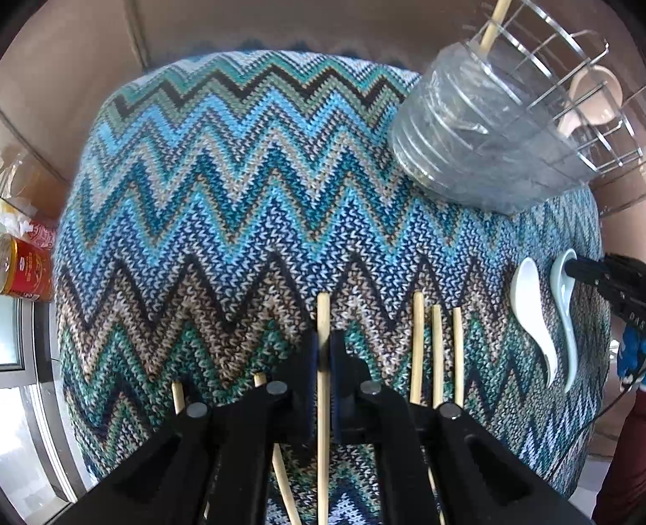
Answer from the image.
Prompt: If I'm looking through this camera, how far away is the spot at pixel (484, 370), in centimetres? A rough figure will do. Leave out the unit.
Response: 14

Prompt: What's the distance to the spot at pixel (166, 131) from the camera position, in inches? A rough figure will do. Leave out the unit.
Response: 5

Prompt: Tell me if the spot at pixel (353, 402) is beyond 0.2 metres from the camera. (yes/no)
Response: no

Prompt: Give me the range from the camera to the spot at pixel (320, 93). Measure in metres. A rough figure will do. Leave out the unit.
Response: 0.16

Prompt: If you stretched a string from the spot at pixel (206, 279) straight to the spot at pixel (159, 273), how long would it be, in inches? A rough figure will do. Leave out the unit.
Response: 1

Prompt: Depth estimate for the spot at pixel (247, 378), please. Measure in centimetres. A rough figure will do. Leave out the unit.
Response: 11

